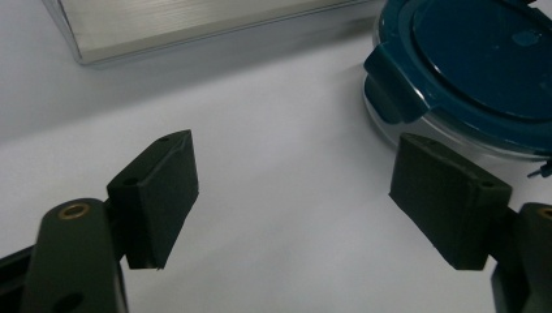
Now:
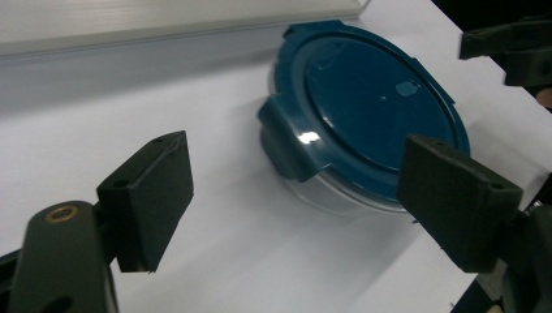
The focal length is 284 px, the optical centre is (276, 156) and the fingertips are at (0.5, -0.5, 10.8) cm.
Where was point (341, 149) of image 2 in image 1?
[450, 93]
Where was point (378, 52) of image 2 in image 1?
[490, 4]
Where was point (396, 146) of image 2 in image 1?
[514, 94]
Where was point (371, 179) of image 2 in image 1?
[485, 120]
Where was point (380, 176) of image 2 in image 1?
[495, 120]
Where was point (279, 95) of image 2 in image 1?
[386, 43]
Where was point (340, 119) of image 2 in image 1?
[449, 65]
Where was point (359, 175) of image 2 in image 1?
[471, 116]
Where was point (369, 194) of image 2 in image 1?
[482, 135]
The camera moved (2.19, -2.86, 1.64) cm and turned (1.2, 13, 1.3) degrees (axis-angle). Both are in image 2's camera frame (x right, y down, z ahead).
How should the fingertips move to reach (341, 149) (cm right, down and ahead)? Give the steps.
Match in image 1: (450, 93)
Lens distortion: small
With the camera's turn undone = (450, 93) rotated by (-1.2, -13, -1.3) degrees = (369, 102)
Shift in y = 102 - 149 = -47 px
Pixels from centre = 102 - 156 = -54 px
Depth = (focal length * move down - pixels from centre * move ahead) / shift = (284 * (-2.86) - (-54) * 1.64) / (-47) = (-812.24 - (-88.56)) / (-47) = -723.68 / (-47) = 15.4 cm
Right of the camera = (x - centre x) * depth / focal length = (341 - 276) * 15.4 / 284 = 3.5 cm
Down from the camera = (y - centre y) * depth / focal length = (149 - 156) * 15.4 / 284 = -0.4 cm
Offset = (right, down, depth) - fingertips = (3.5, -0.4, 15.4) - (0.5, -0.5, 10.8) = (3.0, 0.1, 4.6) cm
Between the fingers? no
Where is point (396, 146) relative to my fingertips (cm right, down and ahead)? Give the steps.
Match in image 1: (514, 94)
Lens distortion: small
With the camera's turn undone = (514, 94) rotated by (-1.2, -13, -1.3) degrees = (419, 104)
Shift in y = 104 - 146 = -42 px
Pixels from centre = 104 - 156 = -52 px
Depth = (focal length * move down - pixels from centre * move ahead) / shift = (284 * (-2.86) - (-52) * 1.64) / (-42) = (-812.24 - (-85.28)) / (-42) = -726.96 / (-42) = 17.3 cm
Right of the camera = (x - centre x) * depth / focal length = (396 - 276) * 17.3 / 284 = 7.3 cm
Down from the camera = (y - centre y) * depth / focal length = (146 - 156) * 17.3 / 284 = -0.6 cm
Offset = (right, down, depth) - fingertips = (7.3, -0.6, 17.3) - (0.5, -0.5, 10.8) = (6.8, -0.1, 6.5) cm
Between the fingers? no
